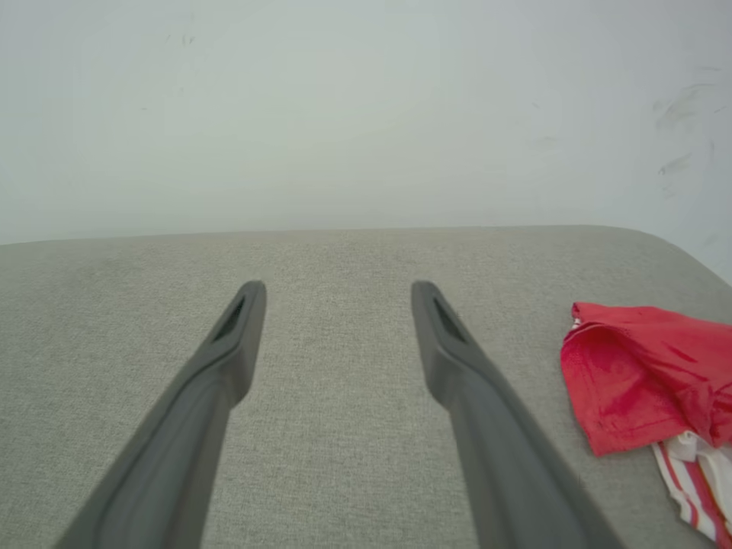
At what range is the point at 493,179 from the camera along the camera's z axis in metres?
0.639

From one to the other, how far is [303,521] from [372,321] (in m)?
0.167

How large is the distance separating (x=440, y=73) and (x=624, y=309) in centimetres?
41.3

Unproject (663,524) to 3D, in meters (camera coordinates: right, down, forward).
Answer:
(0.165, 0.139, 0.213)

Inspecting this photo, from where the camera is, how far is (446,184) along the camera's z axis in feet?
2.124

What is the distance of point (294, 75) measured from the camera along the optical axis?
56.2 centimetres

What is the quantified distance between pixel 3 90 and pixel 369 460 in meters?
0.854

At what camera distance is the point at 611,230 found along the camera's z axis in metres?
0.520

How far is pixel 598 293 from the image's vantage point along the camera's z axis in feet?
1.222

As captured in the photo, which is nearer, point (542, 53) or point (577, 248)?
point (577, 248)

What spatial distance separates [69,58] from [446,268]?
2.239 feet

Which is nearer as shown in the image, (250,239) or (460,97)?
(250,239)

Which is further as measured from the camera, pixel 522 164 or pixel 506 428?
pixel 522 164

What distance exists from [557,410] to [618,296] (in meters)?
0.165

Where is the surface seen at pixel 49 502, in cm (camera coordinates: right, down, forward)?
(-20.1, 14.5, 21.5)

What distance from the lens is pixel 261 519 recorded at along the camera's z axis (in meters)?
0.212

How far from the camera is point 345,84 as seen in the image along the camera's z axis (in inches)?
22.29

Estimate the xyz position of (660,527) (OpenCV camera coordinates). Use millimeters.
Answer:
(162, 139, 211)

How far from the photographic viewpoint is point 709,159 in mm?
605

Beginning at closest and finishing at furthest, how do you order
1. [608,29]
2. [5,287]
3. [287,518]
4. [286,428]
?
[287,518]
[286,428]
[5,287]
[608,29]

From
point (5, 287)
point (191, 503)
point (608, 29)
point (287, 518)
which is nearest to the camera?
point (191, 503)

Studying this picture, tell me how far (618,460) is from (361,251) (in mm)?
305

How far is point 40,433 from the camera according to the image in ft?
0.820
